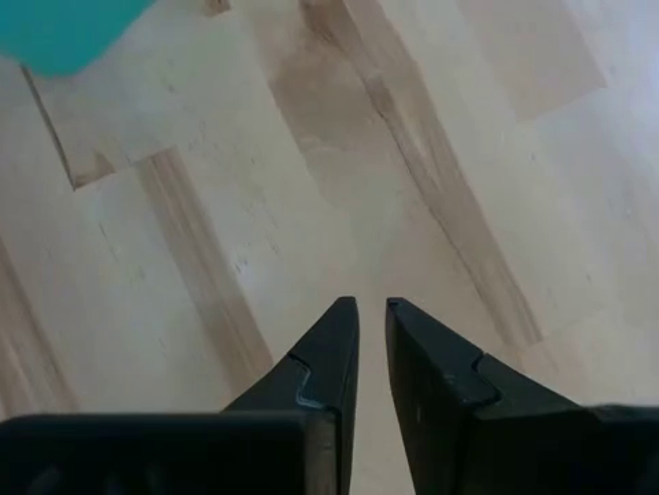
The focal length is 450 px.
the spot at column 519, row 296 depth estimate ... 178mm.
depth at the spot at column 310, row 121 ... 183mm.
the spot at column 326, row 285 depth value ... 177mm.
